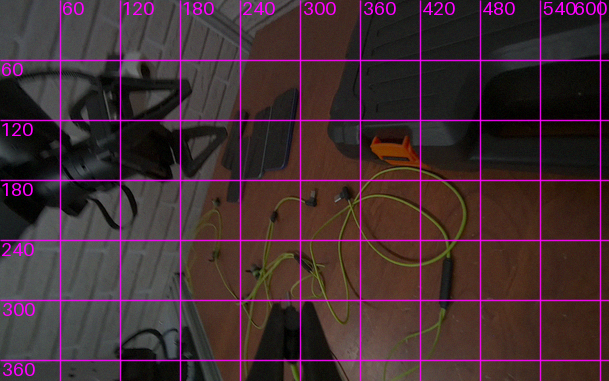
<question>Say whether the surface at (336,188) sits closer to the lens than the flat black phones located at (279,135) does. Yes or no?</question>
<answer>Yes.</answer>
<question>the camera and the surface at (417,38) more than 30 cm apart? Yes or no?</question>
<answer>No.</answer>
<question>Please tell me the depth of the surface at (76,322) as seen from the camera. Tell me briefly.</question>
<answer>57.1 cm from the camera.</answer>
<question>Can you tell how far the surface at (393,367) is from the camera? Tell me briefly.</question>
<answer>Depth: 21.0 cm.</answer>
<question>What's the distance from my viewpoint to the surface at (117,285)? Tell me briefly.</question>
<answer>Approximately 60.9 cm.</answer>
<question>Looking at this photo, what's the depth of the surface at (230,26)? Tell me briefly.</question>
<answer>The camera is 64.7 cm from the surface at (230,26).</answer>
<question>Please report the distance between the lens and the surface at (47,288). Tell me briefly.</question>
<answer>It's about 52.5 cm away.</answer>
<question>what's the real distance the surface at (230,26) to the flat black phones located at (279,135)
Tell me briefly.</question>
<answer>I'd say 45.4 cm.</answer>
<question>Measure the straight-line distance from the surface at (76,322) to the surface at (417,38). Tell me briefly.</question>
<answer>I'd say 89.7 cm.</answer>
